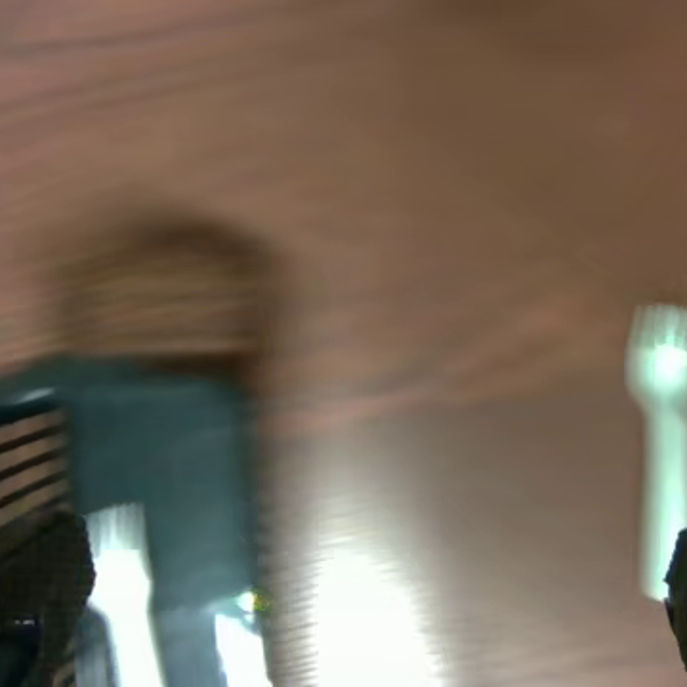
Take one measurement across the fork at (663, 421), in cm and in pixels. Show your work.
Real size: about 15.8 cm
Edge pixels: (655, 598), (669, 306)
Size in the image = sqrt((669 - 655)^2 + (598 - 306)^2) = 292 px
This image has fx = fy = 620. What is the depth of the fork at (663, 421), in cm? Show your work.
Depth = focal length * real size / size in the image = 620 * 15.8 / 292 = 33.5 cm
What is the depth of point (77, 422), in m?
0.333
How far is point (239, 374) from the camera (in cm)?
33.2
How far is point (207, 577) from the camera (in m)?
0.339
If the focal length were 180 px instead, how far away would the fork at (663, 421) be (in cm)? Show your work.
Depth = focal length * real size / size in the image = 180 * 15.8 / 292 = 9.7 cm
